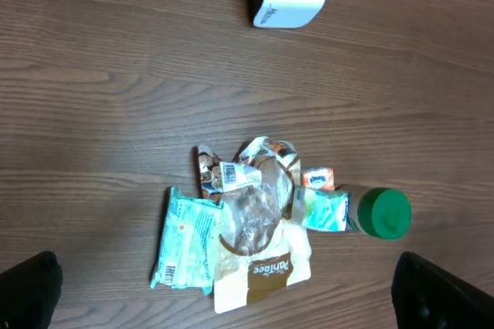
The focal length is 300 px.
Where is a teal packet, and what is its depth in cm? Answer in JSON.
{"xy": [184, 270], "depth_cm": 36.4}
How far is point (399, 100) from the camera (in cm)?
49.1
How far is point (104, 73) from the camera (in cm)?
36.3
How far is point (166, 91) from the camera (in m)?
0.384
